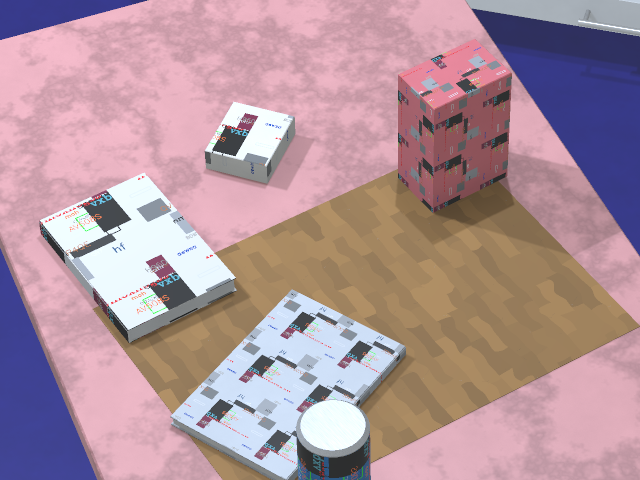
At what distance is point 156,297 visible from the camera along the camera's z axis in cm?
236.8

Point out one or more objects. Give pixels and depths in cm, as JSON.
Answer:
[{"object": "box", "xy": [453, 125], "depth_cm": 239.6}]

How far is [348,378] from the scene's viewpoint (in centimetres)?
229.8

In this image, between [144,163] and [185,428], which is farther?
[144,163]

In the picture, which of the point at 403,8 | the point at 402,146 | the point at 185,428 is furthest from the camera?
the point at 403,8

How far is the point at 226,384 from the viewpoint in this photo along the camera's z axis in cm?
229.6

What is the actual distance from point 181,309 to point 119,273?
0.076 metres

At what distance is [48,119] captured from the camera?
8.473 feet

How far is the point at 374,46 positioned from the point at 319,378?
502mm

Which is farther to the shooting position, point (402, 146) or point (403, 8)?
point (403, 8)

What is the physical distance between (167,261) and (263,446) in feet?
0.842

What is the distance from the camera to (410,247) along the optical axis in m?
2.435

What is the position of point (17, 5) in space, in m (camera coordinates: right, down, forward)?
(-0.528, -0.410, 4.154)

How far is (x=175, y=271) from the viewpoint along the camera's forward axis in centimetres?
239.2

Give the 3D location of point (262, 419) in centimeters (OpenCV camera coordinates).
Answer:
(-5.5, 17.1, 226.5)

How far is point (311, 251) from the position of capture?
95.83 inches

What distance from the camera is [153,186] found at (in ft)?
8.130

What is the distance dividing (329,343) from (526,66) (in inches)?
69.32
